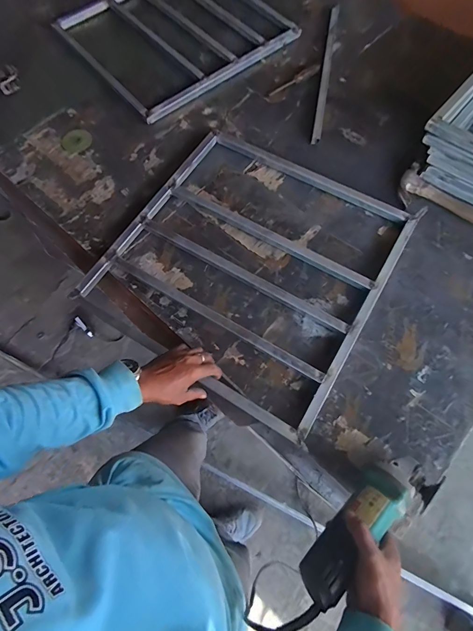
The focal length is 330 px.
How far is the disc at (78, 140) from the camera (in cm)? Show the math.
Edge pixels: (60, 141), (92, 141)
Real span ≈ 8.3 cm
Span in the image = 92 - 60 = 32 px
Depth = focal length · real span / span in the image = 330 · 8.3 / 32 = 85.6 cm
